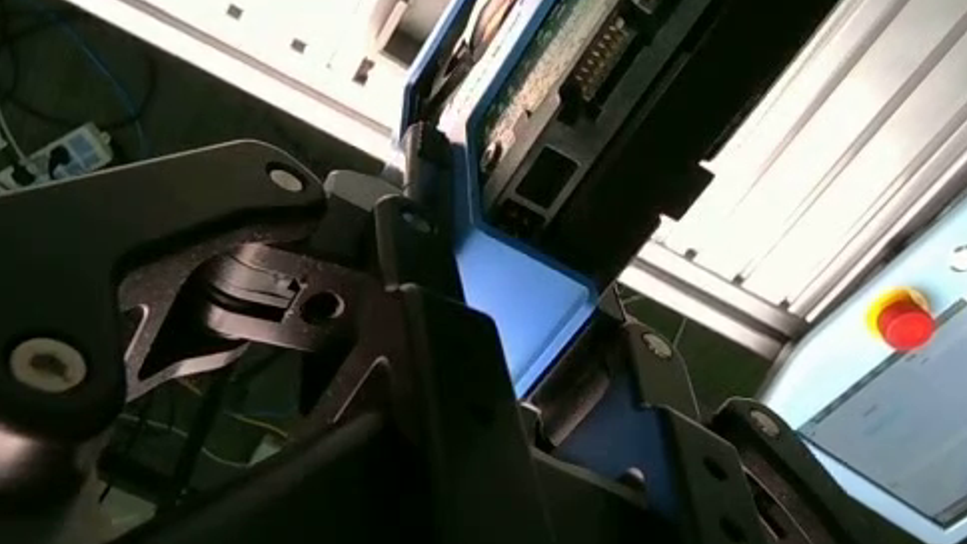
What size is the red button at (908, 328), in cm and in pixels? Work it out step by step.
Real size: about 3.1 cm
Opposite edges: (886, 306), (924, 344)
Size in the image = sqrt((924 - 886)^2 + (344 - 306)^2) = 54 px
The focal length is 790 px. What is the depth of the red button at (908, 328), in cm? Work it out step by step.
Distance = focal length * real size / size in the image = 790 * 3.1 / 54 = 45.4 cm
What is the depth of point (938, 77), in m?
0.448
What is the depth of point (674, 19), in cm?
11.6
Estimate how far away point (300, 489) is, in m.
0.073
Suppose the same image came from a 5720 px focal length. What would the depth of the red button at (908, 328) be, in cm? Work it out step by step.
Distance = focal length * real size / size in the image = 5720 * 3.1 / 54 = 328.4 cm
